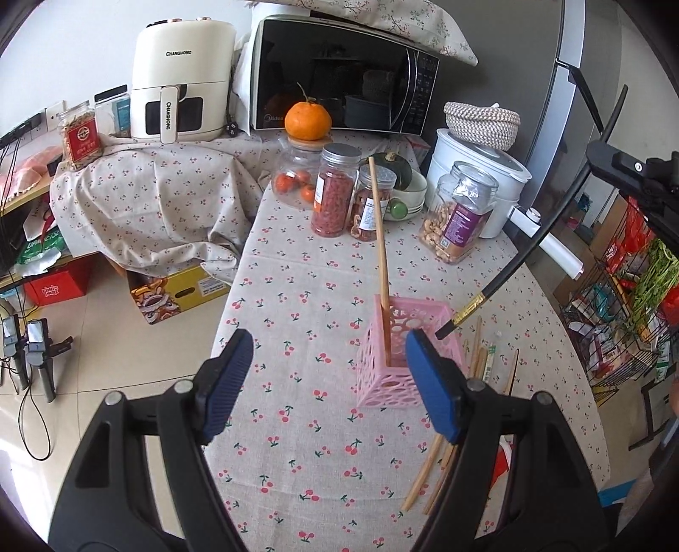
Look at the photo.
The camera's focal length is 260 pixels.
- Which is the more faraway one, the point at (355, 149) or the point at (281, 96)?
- the point at (281, 96)
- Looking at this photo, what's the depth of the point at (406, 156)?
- 0.707 m
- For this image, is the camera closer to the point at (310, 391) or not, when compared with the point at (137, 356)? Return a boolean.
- true
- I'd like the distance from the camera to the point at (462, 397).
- 0.068 m
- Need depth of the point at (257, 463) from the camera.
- 0.183 m
